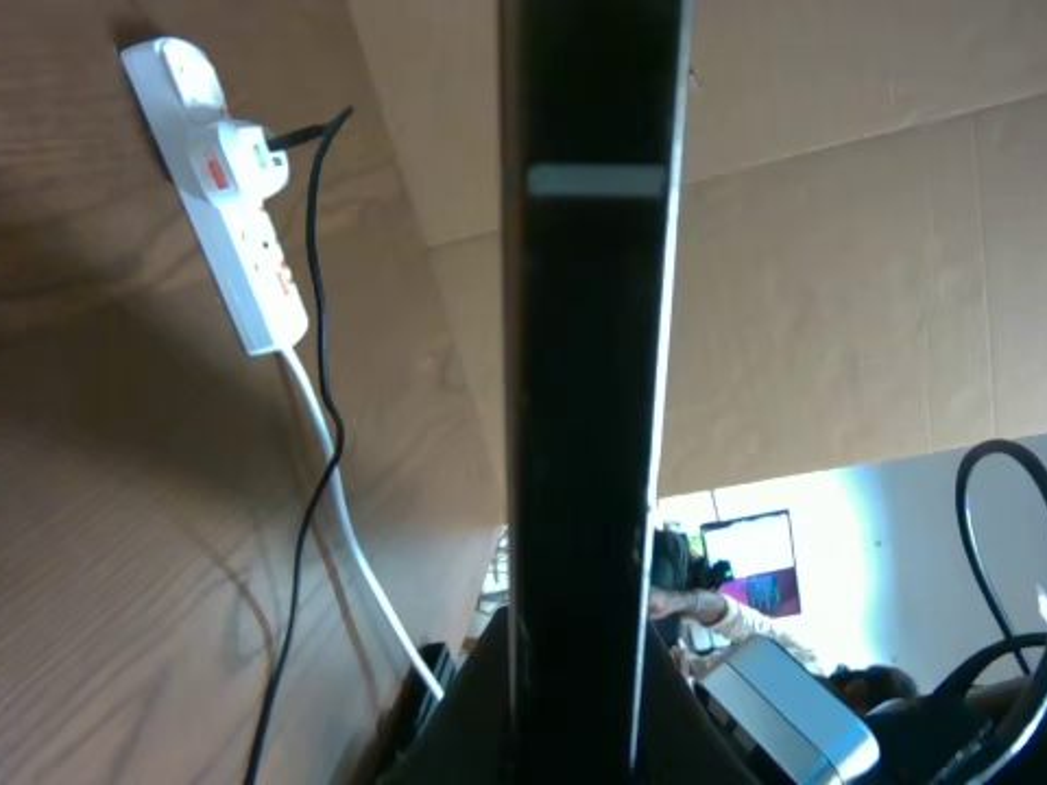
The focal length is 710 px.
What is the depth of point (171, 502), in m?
0.401
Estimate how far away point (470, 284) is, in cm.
93.7
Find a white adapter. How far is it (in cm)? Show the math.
Position in the image: (230, 173)
Edge pixels: (186, 207), (286, 163)
Size in the image = √((286 - 186)² + (207 - 163)²) = 109 px
Actual size ≈ 7.0 cm
Distance from the camera = focal length × actual size / size in the image = 710 × 7.0 / 109 = 45.6 cm
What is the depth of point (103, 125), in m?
0.406
